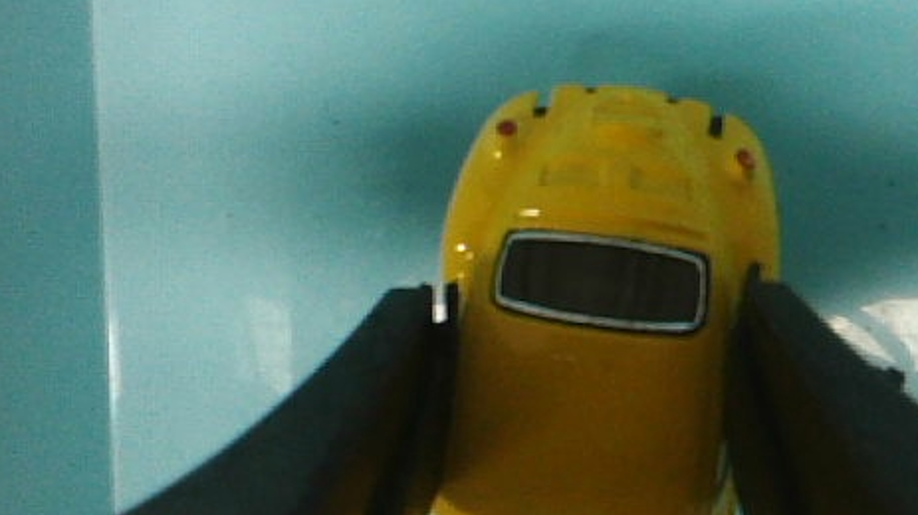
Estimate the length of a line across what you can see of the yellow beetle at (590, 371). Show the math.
True size ≈ 3.2 cm
Endpoints: (457, 361), (724, 382)
Size in the image = √((724 - 457)² + (382 - 361)²) = 268 px
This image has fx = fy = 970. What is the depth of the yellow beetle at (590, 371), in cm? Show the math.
Depth = focal length · true size / size in the image = 970 · 3.2 / 268 = 11.6 cm
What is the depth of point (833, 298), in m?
0.170
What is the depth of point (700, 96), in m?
0.169
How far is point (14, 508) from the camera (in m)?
0.155
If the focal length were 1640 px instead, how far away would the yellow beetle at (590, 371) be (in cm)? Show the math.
Depth = focal length · true size / size in the image = 1640 · 3.2 / 268 = 19.6 cm
